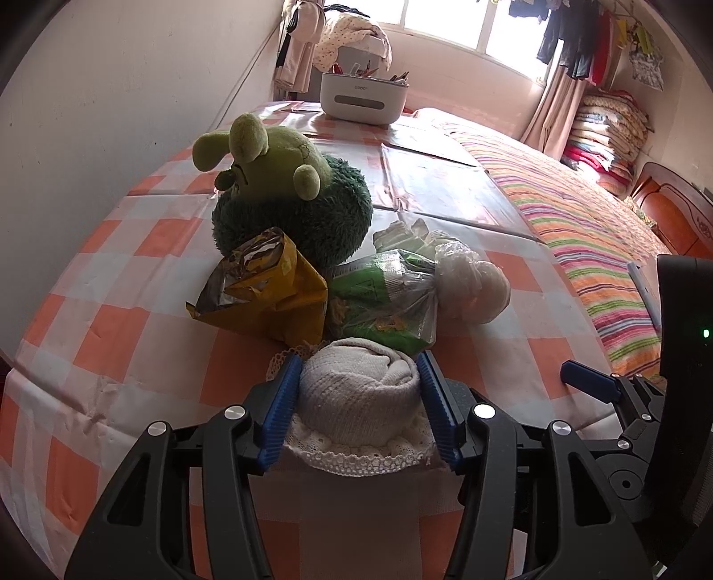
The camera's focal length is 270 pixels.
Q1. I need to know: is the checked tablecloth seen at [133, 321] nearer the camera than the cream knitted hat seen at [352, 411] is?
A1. no

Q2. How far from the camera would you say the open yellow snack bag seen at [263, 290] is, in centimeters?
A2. Roughly 11.3 cm from the viewpoint.

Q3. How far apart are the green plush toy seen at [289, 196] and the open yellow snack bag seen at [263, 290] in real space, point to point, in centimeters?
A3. I'd say 5.9 cm.

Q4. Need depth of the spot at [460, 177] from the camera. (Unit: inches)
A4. Approximately 16.1 in.

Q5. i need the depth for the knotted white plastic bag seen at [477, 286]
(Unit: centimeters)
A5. The knotted white plastic bag seen at [477, 286] sits about 13.6 cm away.

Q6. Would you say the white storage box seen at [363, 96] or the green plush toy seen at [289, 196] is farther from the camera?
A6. Probably the white storage box.

